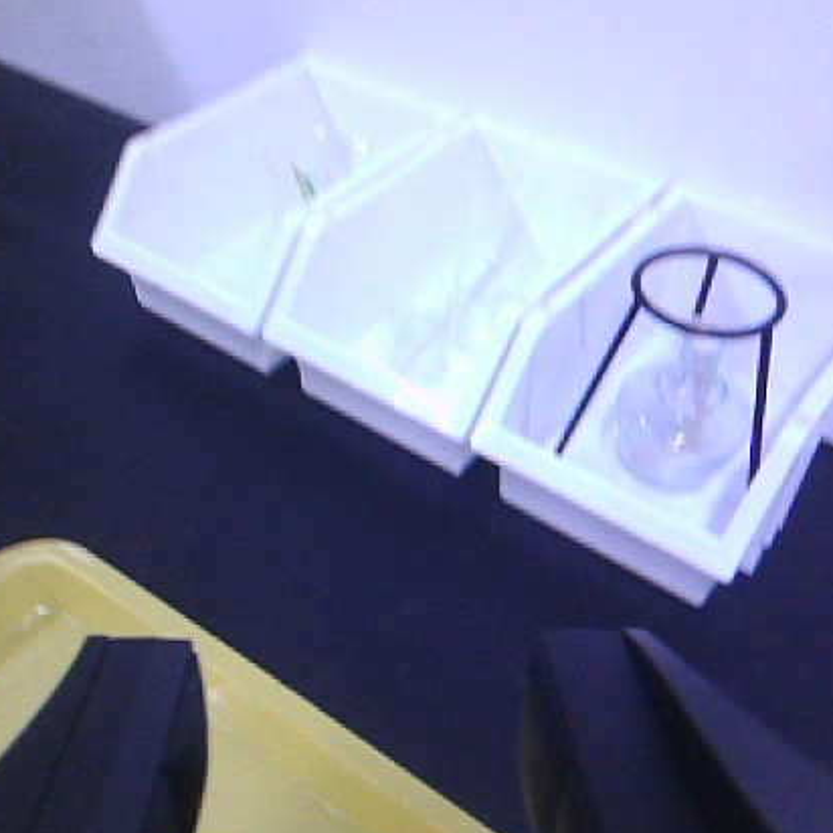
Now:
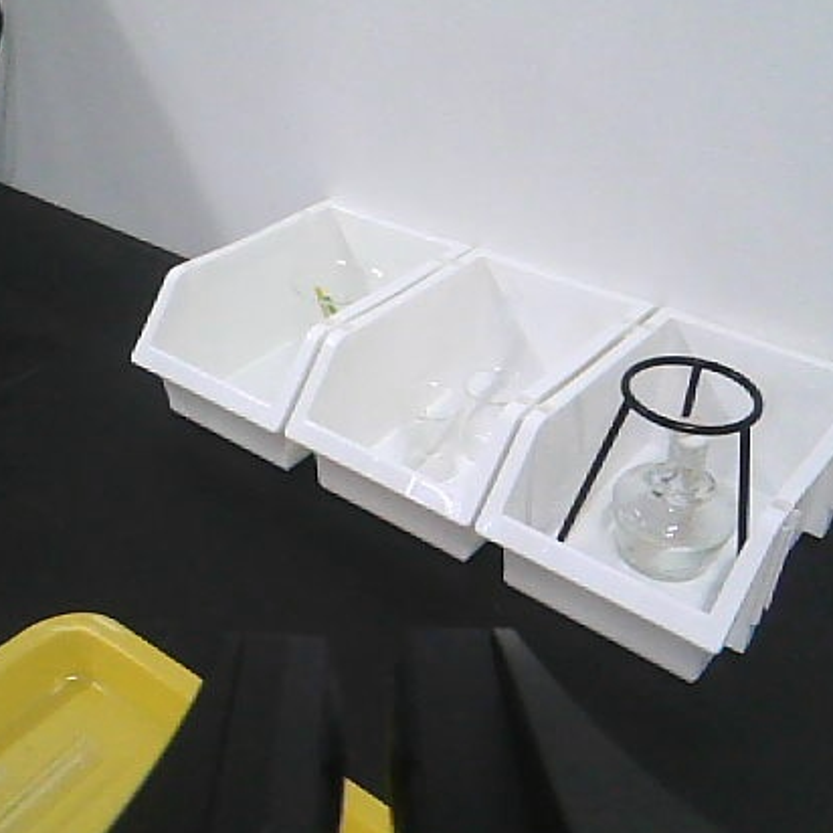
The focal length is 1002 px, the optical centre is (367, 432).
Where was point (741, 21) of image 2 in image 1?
out of view
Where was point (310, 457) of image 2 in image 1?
[291, 362]
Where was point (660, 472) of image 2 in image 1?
[668, 373]
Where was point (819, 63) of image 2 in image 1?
out of view
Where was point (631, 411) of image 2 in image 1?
[642, 310]
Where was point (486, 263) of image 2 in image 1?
[481, 137]
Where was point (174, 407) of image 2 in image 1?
[142, 303]
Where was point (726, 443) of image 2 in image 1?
[744, 346]
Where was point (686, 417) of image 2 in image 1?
[700, 315]
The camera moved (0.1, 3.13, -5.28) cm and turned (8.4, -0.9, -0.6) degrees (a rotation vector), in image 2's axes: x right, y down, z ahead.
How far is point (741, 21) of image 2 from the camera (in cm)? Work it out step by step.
In image 1: out of view, so can't triangulate
Estimated depth ≈ 61.0 cm
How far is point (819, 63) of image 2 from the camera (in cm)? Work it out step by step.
In image 1: out of view, so can't triangulate
Estimated depth ≈ 59.4 cm
